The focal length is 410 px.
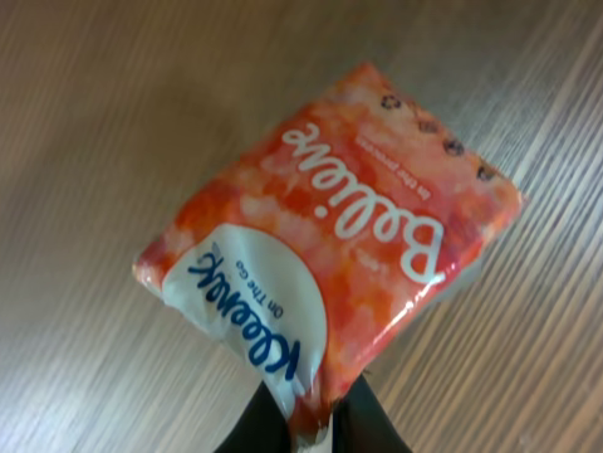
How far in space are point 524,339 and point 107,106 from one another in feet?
0.717

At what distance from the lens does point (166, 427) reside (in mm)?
181

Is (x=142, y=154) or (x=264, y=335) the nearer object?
(x=264, y=335)

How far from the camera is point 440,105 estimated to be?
0.176m

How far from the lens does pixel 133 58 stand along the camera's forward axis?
0.152 meters

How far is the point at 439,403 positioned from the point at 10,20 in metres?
0.241

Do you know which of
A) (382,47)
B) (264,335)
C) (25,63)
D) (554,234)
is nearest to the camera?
(264,335)

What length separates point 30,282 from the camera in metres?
0.161

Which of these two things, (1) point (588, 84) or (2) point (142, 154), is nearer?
(2) point (142, 154)

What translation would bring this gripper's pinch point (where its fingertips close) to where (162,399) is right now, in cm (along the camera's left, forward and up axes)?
(6.3, 8.4, -4.0)

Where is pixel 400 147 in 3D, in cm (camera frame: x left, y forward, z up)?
(-2.2, 9.0, 1.8)

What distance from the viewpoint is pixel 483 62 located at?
17.5 cm

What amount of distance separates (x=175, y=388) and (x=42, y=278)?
0.230 ft

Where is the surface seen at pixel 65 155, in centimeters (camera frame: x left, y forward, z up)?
(8.8, 15.5, 2.7)

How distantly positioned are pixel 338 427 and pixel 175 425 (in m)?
0.141

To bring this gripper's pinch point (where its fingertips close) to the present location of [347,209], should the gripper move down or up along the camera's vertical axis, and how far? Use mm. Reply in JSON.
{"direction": "up", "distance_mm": 38}

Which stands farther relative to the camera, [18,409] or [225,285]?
[18,409]

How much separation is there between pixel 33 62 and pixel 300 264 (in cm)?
13.6

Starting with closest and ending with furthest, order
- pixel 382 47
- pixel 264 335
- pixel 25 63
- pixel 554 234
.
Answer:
pixel 264 335, pixel 25 63, pixel 382 47, pixel 554 234

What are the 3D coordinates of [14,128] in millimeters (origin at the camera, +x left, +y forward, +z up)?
(104, 151, 35)

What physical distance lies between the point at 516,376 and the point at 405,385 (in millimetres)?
62

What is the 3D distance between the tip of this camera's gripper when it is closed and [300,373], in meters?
0.028

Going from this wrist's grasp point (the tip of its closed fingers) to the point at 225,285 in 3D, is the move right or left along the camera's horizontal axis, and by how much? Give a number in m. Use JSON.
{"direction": "left", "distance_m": 0.018}

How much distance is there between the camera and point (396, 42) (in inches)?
6.61

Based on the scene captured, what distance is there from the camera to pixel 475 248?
0.079m

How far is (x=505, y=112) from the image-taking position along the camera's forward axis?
0.182 m

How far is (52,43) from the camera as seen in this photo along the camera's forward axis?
14.7cm
